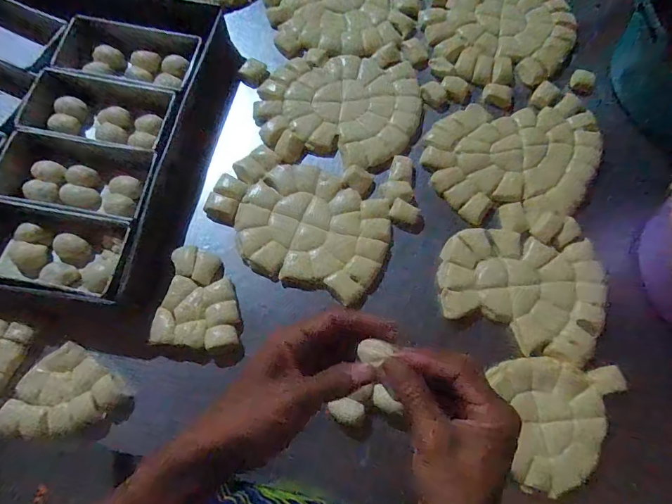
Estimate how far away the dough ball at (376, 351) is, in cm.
31.3
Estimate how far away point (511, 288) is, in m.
0.53
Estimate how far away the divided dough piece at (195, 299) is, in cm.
51.2
